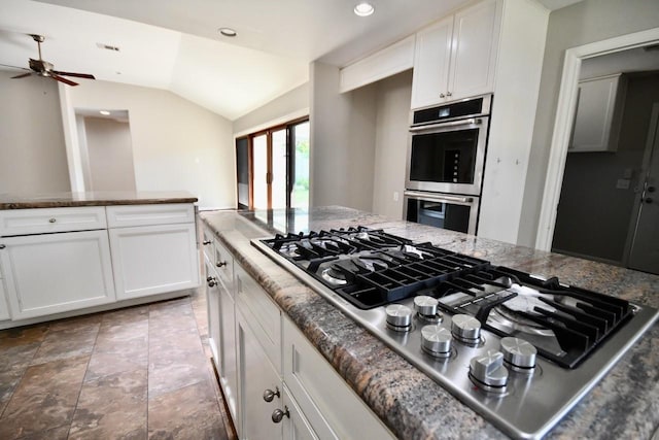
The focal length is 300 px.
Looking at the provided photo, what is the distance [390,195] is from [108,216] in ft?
9.05

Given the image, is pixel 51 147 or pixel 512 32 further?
pixel 51 147

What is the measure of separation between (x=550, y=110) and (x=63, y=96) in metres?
7.24

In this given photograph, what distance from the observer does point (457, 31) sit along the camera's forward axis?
2119 millimetres

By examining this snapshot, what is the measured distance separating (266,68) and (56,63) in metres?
3.65

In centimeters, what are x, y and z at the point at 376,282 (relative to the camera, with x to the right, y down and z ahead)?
(11, 14, 68)

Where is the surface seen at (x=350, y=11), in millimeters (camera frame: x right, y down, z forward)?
(157, -1549, 2209)

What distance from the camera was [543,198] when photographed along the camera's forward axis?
7.47 ft

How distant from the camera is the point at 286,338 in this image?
71cm

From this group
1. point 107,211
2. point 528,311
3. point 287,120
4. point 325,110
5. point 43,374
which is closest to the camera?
point 528,311

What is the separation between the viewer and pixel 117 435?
1385 millimetres

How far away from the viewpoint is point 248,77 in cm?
467

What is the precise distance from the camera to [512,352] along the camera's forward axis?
1.40ft

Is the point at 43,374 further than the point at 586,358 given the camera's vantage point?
Yes

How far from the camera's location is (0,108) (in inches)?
196

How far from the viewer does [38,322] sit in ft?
7.43

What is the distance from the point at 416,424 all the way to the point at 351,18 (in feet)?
8.71

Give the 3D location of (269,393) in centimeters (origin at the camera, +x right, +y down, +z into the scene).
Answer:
(-16, 45, 77)

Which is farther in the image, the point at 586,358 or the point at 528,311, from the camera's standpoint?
the point at 528,311

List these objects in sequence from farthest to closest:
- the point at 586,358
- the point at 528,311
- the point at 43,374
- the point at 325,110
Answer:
1. the point at 325,110
2. the point at 43,374
3. the point at 528,311
4. the point at 586,358

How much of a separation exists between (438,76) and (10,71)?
682 cm

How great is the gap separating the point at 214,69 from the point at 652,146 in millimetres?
5778

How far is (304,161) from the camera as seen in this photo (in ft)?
15.7
